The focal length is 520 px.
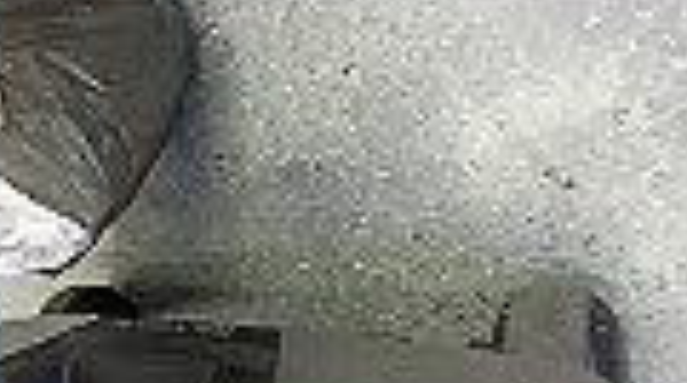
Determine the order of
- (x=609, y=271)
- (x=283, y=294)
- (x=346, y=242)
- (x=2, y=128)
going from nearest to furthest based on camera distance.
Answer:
1. (x=2, y=128)
2. (x=609, y=271)
3. (x=346, y=242)
4. (x=283, y=294)

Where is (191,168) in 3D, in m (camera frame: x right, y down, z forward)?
(-0.191, -0.029, 0.637)

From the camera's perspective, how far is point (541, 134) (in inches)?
17.53

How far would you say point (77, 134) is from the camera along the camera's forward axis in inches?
16.42

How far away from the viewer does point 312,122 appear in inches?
21.52

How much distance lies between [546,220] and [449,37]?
18.1cm

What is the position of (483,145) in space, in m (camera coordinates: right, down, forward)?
(0.123, -0.041, 0.468)

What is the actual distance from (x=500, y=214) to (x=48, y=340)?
1.413 feet

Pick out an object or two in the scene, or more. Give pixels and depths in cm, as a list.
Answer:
- trash bag [100,77]: 43.8 cm

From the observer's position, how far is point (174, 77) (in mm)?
502

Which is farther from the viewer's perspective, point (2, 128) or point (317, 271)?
point (317, 271)

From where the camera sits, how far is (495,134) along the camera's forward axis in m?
0.46

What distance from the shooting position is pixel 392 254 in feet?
1.71

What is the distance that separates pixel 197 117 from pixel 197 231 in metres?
0.14

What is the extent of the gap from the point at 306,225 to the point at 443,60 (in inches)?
8.78

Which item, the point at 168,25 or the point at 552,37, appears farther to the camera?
the point at 168,25

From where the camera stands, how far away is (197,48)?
60.9 centimetres

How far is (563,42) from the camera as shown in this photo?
42.9 cm
